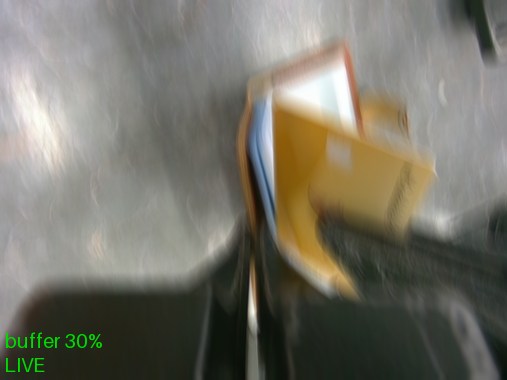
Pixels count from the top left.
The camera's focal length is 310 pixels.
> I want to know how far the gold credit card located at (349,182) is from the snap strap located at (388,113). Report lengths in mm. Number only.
135
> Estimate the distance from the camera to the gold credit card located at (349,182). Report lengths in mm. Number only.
108
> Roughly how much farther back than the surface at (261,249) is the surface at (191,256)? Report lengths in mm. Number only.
100
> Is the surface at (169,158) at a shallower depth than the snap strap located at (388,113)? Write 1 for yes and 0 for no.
1
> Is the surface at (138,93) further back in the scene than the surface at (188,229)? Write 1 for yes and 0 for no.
0
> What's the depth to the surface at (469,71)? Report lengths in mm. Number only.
263
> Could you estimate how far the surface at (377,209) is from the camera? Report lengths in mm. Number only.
105
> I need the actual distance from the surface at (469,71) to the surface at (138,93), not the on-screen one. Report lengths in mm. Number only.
268
